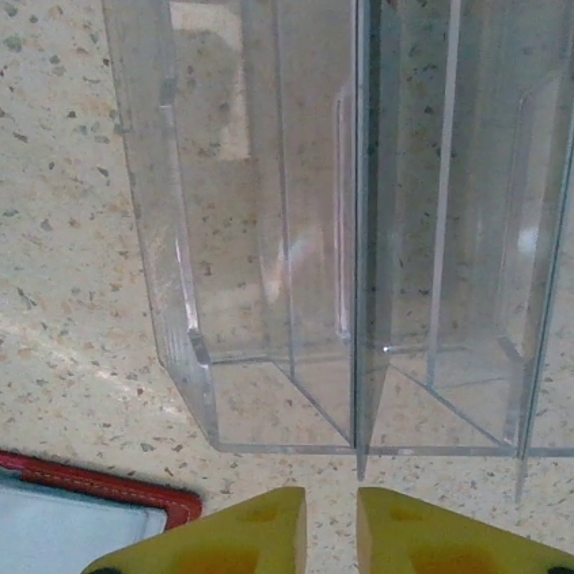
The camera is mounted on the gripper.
1. I need the approach-axis distance from the fingertips to the card holder at pixel 65,476. (in mm) Number only.
60
2. can u tell if the card holder at pixel 65,476 is left or right of gripper
left
